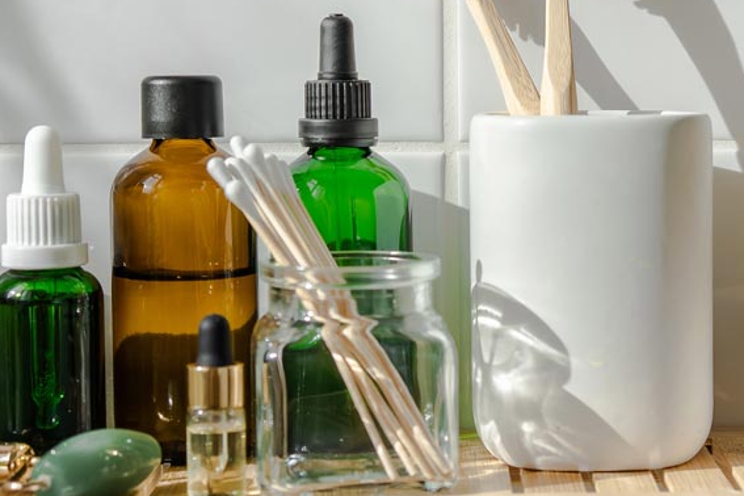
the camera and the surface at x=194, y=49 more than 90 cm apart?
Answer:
no
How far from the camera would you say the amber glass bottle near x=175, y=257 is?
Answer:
Roughly 54.9 cm from the viewpoint.
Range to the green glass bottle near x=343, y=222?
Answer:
Maybe 56.0 cm.
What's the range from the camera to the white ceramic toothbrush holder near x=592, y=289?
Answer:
The depth is 52.0 cm.
